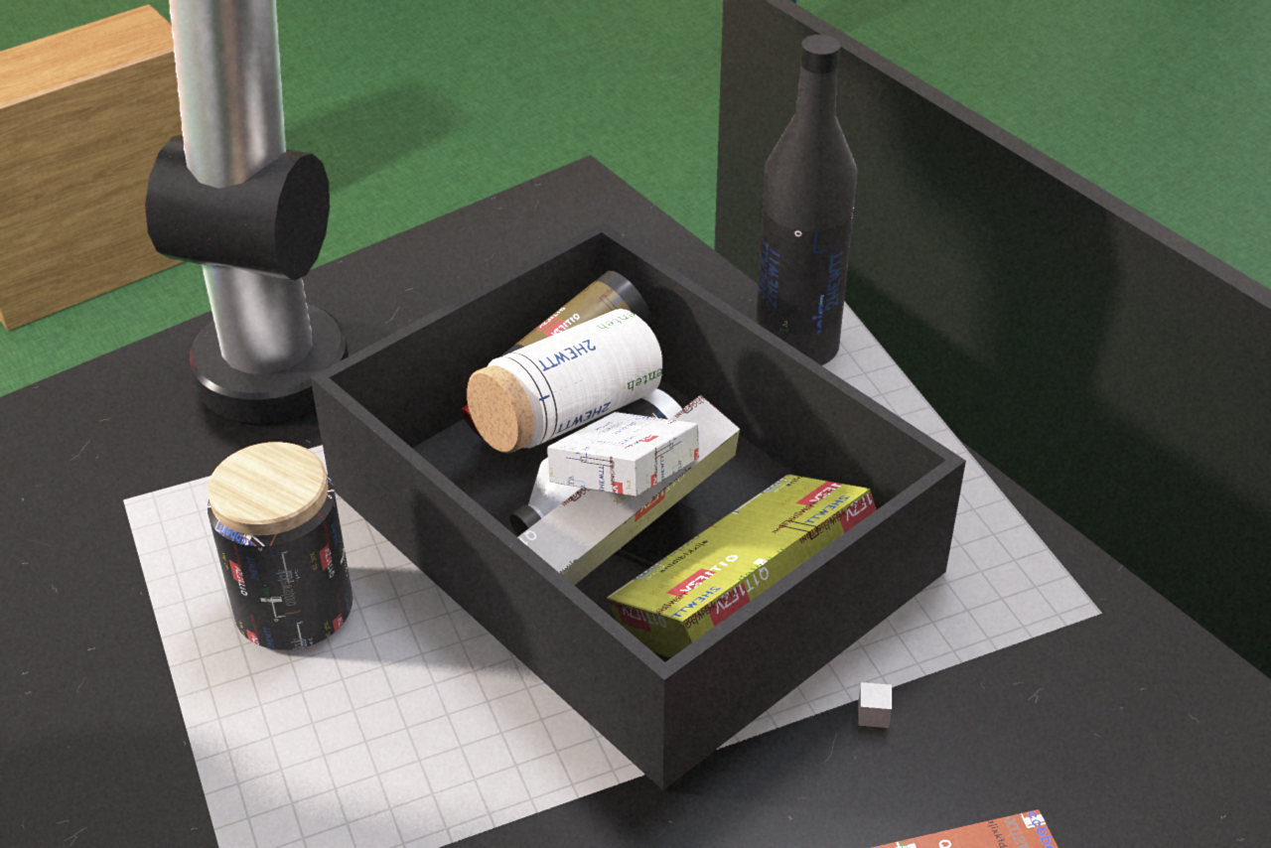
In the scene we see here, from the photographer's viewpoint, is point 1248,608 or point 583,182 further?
point 583,182

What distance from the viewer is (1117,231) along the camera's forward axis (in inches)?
55.56

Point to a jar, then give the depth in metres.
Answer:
(564, 381), 1.232 metres

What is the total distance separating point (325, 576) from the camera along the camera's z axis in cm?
120.5

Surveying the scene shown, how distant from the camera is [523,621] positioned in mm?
1193

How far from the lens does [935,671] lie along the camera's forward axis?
1.224m

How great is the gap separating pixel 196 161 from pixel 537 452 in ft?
1.175

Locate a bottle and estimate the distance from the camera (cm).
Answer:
(808,214), 136.1 cm

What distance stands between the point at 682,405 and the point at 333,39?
6.464 ft

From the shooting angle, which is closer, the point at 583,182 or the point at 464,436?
the point at 464,436

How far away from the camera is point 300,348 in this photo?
142.4cm

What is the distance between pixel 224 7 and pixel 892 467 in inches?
23.69

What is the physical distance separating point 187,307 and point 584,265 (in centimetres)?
130.9

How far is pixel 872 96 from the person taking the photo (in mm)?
1602

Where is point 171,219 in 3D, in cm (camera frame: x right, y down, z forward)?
(-36.5, -16.0, 131.3)

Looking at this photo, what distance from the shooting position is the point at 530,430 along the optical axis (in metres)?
1.223

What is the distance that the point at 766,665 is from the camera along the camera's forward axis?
1160 millimetres

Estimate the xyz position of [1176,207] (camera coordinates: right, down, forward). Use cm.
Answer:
(89.1, -35.8, 275.4)

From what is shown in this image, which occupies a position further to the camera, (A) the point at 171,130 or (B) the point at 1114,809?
(A) the point at 171,130
